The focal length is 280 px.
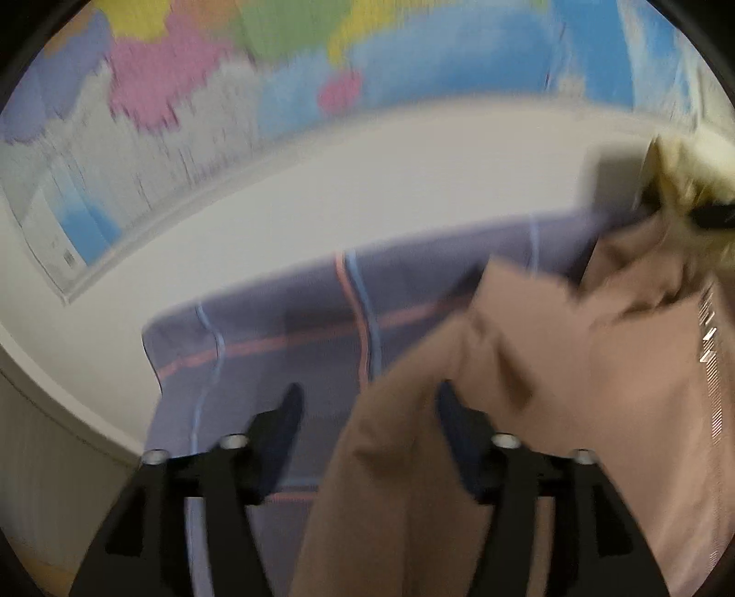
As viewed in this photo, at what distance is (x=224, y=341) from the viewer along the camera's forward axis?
0.235 m

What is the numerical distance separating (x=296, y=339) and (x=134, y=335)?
276 millimetres

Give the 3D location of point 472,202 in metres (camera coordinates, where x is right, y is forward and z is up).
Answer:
(0.081, 0.198, 0.087)

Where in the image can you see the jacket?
(574,358)

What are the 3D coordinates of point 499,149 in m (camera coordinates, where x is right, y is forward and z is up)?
(0.096, 0.166, 0.121)

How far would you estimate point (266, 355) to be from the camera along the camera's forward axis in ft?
0.686

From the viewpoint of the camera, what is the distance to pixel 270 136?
0.515ft

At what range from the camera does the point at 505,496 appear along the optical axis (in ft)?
0.162

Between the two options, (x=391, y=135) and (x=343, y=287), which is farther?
(x=343, y=287)

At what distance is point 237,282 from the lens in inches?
9.58

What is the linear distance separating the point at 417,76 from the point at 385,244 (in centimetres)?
12.7

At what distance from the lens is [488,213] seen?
203 mm

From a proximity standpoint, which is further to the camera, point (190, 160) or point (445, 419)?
point (190, 160)

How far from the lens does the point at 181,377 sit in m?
0.219

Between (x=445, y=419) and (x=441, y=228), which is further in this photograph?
(x=441, y=228)

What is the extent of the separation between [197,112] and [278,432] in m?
0.208

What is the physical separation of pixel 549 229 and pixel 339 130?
0.173 meters

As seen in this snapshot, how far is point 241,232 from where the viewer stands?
0.686 feet

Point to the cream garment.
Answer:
(689, 170)
